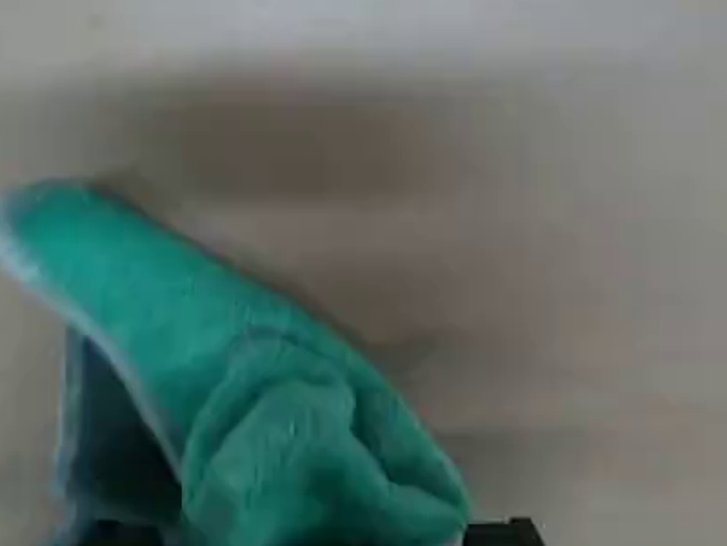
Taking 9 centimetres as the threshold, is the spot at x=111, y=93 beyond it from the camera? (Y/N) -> Y
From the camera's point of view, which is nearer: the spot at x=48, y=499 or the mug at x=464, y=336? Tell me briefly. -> This photo doesn't show any mug.
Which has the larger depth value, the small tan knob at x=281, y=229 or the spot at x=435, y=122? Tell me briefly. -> There isn't a small tan knob in this view.
